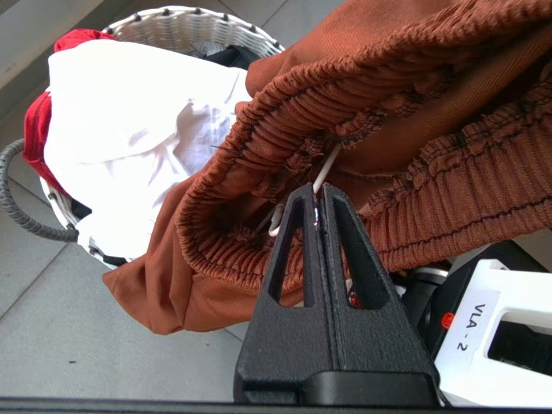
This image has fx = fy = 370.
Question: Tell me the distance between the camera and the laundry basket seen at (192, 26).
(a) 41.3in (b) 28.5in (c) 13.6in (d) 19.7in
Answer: d

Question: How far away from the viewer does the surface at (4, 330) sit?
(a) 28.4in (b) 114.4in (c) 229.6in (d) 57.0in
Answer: a

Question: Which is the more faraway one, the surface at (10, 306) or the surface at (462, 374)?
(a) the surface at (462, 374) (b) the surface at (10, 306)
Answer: b

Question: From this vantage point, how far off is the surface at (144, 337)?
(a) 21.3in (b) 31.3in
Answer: b

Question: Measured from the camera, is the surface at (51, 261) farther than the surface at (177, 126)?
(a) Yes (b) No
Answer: a

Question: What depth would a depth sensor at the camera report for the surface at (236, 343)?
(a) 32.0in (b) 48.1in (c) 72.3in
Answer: a

